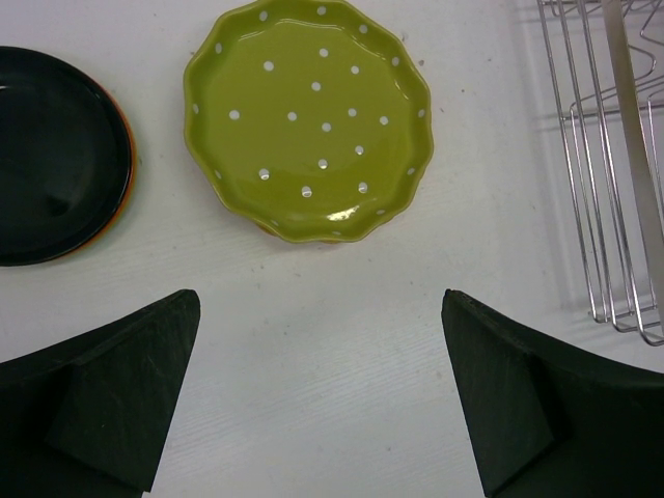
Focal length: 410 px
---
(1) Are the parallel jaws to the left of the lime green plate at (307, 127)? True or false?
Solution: false
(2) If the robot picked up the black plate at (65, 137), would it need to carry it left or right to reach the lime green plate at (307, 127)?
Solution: right
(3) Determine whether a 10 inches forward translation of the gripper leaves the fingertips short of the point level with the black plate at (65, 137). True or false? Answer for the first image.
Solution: false
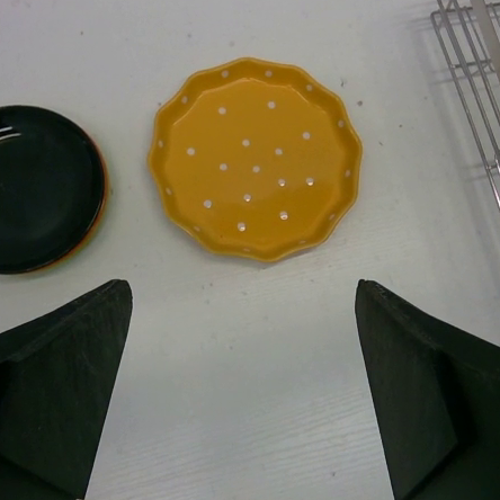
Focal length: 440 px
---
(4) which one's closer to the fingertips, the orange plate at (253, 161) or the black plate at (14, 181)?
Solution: the orange plate
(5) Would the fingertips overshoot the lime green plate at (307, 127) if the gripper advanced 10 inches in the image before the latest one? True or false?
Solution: true
